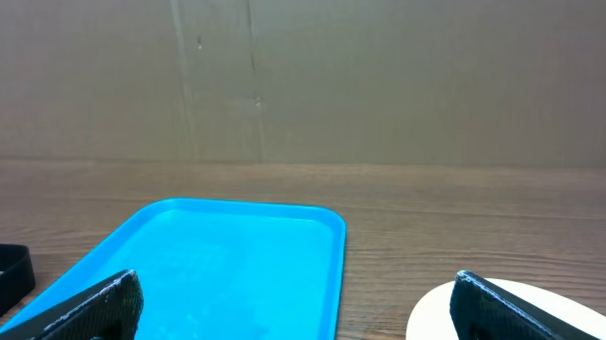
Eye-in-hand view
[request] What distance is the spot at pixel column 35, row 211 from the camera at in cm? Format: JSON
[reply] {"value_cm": 51.2}
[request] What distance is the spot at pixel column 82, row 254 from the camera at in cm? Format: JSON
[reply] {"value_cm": 40.8}
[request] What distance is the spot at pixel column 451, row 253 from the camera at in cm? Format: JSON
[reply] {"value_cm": 38.3}
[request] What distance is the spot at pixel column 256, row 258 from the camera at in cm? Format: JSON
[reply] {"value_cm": 38.5}
